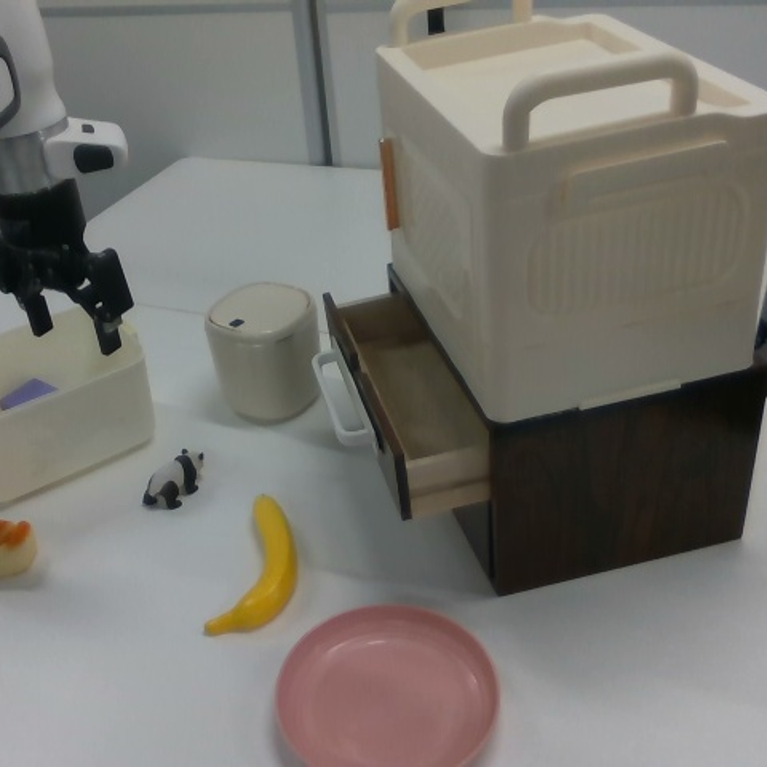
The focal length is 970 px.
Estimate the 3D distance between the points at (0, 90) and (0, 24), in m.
0.054
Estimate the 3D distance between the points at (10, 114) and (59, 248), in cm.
13.9
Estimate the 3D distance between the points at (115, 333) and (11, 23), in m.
0.281
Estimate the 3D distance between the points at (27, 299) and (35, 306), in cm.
1.2
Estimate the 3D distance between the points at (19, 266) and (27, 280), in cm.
4.4
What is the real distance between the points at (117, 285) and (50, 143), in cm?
13.6
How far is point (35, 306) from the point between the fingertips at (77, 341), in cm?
5.4
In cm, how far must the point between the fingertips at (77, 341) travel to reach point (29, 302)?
5.9
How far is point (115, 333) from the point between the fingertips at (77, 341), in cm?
6.0
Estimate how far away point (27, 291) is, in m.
0.915
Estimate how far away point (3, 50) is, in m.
0.735
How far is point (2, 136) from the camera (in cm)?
78.8
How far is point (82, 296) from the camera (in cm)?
87.4
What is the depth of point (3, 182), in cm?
80.6
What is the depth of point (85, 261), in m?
0.860
